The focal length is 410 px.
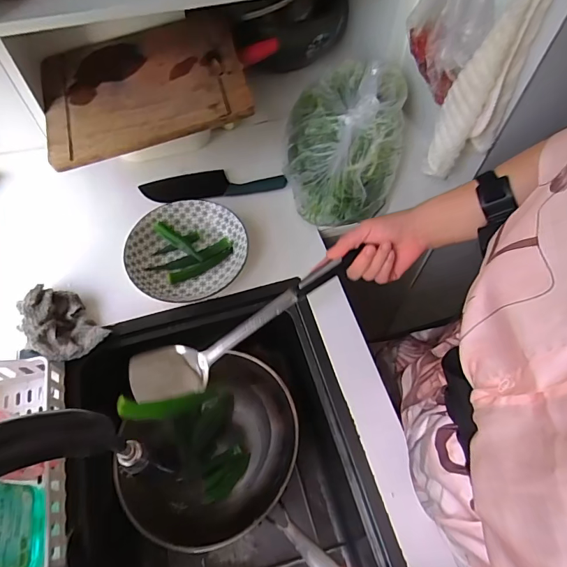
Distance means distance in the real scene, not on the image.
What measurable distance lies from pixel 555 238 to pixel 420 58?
61.8cm

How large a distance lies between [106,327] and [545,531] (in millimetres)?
593

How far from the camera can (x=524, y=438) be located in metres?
0.289

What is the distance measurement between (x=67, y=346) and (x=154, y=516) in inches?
11.73

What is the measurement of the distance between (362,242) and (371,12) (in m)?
0.705

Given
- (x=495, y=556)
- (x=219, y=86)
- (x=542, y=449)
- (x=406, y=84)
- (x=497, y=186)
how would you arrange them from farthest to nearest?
(x=406, y=84)
(x=219, y=86)
(x=497, y=186)
(x=495, y=556)
(x=542, y=449)

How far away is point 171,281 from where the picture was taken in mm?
674

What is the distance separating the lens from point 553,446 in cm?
26.0

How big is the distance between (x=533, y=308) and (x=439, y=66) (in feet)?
1.872

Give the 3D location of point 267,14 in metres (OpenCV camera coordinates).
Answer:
(-0.033, -0.566, 0.861)

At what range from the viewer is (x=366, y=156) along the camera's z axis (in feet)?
2.367

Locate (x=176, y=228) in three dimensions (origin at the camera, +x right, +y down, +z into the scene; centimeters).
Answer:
(-19.2, -9.8, 73.4)

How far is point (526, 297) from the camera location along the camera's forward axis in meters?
0.284

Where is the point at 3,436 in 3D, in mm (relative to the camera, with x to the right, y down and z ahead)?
(-142, 78, 208)

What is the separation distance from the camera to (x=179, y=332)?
0.678 m

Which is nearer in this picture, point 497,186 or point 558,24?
point 497,186

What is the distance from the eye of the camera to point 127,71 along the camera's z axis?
80.3 centimetres

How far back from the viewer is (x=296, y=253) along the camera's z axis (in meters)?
0.850

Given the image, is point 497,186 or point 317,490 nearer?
point 497,186

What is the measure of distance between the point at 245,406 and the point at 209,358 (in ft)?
0.846

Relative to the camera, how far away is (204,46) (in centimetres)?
77.7

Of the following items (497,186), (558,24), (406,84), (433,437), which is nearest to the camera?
(433,437)

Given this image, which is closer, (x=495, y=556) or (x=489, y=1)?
(x=495, y=556)
